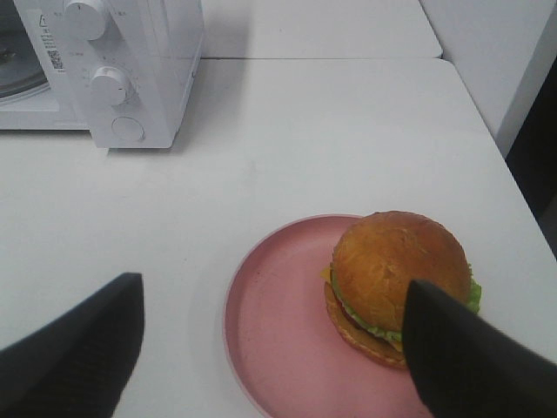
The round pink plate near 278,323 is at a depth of 37.3 cm.
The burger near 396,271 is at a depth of 29.9 cm.
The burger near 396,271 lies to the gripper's right.
